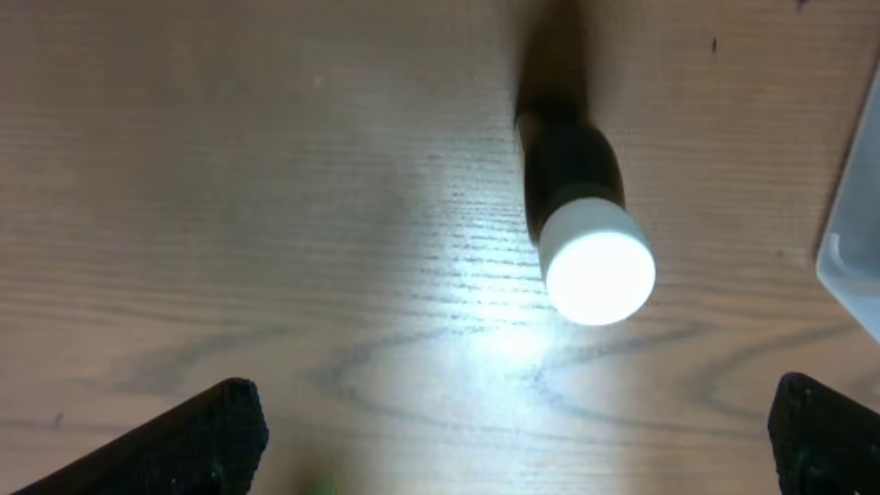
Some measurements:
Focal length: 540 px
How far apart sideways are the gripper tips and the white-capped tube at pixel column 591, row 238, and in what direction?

Right 22 millimetres

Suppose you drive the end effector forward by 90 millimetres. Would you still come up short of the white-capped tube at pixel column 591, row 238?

No

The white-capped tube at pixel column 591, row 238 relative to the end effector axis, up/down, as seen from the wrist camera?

Up 7 millimetres

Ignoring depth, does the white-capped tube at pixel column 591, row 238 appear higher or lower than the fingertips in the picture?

Higher

